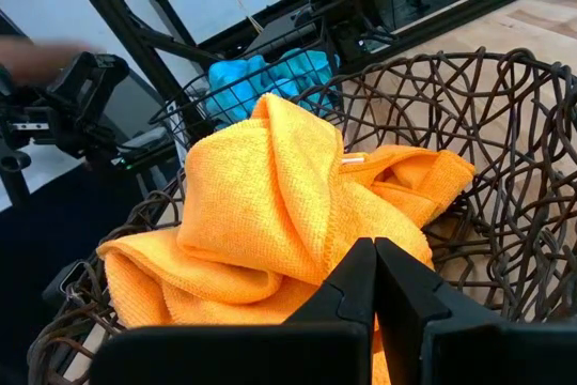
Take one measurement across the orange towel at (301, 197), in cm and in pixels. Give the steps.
True size ≈ 22.9 cm
Edges: (107, 272), (428, 149)
Apparent size = √((428 - 107)² + (272 - 149)²) = 344 px
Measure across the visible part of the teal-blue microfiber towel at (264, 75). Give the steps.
True size ≈ 21.9 cm
Edges: (205, 101), (322, 51)
Apparent size = √((322 - 205)² + (101 - 51)²) = 127 px
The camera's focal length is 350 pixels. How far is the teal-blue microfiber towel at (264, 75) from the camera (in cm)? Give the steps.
Depth = focal length · true size / apparent size = 350 · 21.9 / 127 = 60.4 cm
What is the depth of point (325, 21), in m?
0.630
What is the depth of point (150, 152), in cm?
85.6
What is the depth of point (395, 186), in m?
0.272
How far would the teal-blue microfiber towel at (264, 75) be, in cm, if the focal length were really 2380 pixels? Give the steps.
Depth = focal length · true size / apparent size = 2380 · 21.9 / 127 = 410.4 cm
